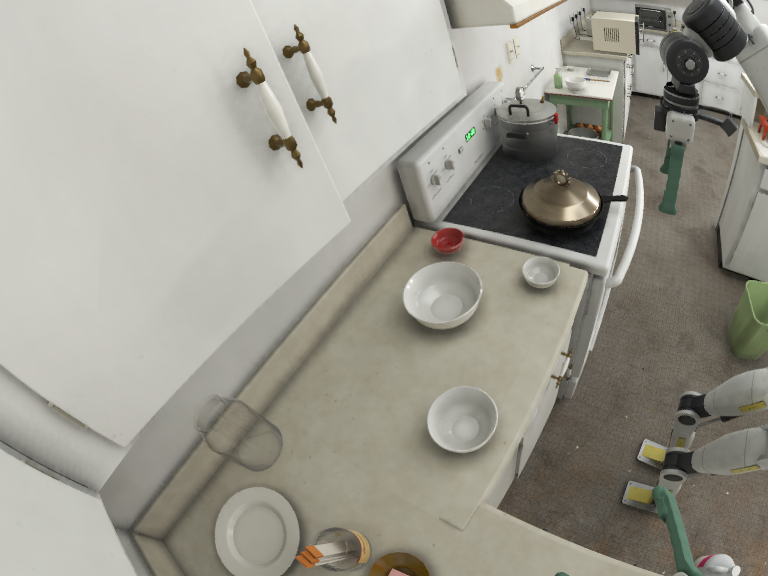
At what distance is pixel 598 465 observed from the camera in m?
1.257

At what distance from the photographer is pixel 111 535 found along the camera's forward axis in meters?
0.234

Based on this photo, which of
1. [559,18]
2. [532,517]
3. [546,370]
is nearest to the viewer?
[546,370]

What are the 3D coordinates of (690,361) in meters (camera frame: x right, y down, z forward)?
(1.568, 0.376, 1.363)

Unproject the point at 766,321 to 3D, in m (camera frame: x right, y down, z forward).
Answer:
(2.050, 0.179, 1.156)

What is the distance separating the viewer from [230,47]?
0.877 feet

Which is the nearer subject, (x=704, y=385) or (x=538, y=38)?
(x=704, y=385)

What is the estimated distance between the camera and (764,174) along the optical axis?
1006 mm

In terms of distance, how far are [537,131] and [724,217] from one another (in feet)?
5.693

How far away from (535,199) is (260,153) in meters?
0.874

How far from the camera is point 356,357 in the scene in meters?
0.923

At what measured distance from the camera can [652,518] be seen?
1.001m

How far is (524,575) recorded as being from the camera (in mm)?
473

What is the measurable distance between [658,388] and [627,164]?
3.510 ft

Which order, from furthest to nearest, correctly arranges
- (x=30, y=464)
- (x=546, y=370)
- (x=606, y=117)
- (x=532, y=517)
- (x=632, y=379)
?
(x=606, y=117)
(x=632, y=379)
(x=532, y=517)
(x=546, y=370)
(x=30, y=464)

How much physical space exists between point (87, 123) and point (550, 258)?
97.1 centimetres

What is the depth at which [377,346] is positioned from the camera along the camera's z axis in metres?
0.927

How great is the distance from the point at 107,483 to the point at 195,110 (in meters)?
0.811

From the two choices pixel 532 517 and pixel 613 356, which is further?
pixel 613 356

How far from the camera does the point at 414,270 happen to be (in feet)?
3.515

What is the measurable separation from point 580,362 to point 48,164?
1489mm

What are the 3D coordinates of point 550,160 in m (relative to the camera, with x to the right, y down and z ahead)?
(0.640, -0.490, 1.235)
